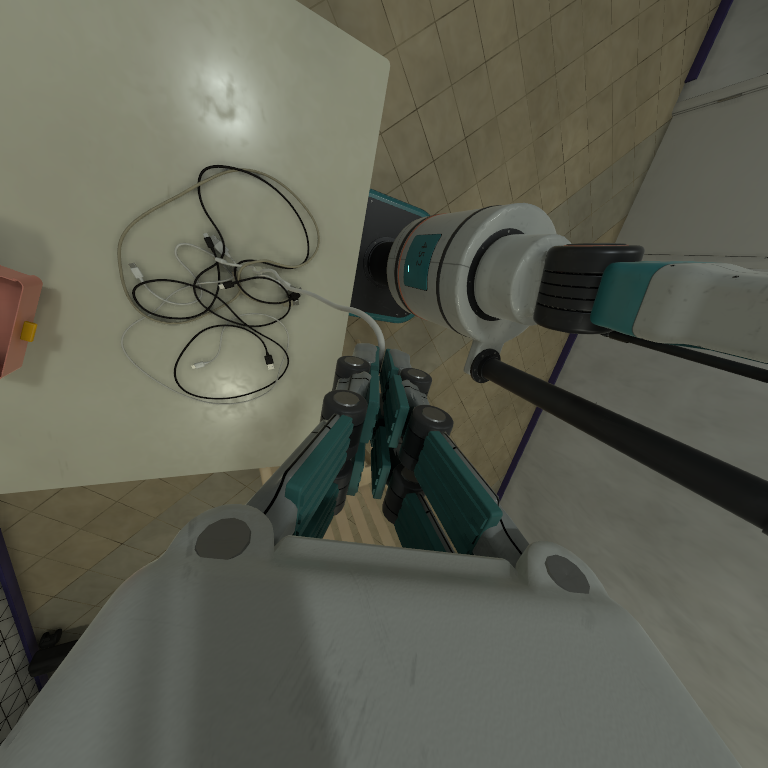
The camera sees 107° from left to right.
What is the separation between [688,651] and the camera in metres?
1.56

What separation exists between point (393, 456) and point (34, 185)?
62.4 centimetres

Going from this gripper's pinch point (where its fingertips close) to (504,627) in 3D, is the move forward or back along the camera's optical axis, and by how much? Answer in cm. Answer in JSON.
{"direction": "back", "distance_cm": 10.7}

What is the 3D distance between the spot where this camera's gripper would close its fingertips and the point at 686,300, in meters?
0.39

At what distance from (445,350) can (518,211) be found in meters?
1.19

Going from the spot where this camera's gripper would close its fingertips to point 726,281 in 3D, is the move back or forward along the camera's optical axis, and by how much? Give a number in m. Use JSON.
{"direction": "forward", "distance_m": 0.134}

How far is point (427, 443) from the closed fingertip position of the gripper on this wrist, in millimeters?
63

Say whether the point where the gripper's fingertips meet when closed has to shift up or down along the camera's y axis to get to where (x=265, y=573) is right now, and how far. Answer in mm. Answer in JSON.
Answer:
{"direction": "down", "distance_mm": 19}

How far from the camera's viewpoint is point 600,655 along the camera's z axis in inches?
1.62

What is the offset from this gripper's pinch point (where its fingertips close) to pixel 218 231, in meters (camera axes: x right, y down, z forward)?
(-0.275, -0.266, 0.329)

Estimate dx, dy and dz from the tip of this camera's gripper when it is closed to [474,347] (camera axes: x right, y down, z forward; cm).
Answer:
(22.3, -9.6, 53.2)

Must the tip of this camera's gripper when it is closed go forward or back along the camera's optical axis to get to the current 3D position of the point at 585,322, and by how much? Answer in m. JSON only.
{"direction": "forward", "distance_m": 0.281}

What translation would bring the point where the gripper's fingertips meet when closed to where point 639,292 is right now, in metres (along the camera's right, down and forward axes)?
(0.319, -0.121, 0.199)

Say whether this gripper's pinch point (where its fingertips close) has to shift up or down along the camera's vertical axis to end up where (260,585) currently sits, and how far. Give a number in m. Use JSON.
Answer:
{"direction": "down", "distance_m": 0.019}

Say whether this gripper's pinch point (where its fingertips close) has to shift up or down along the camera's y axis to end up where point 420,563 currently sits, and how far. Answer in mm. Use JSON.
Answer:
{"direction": "down", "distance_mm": 25}

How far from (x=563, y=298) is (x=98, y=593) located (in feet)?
7.60

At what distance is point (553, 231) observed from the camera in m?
0.61

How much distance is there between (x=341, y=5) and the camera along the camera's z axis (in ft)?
3.10

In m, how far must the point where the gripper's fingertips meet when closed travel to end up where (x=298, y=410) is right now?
0.58

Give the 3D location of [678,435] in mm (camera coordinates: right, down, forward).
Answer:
(1702, 298, 1634)
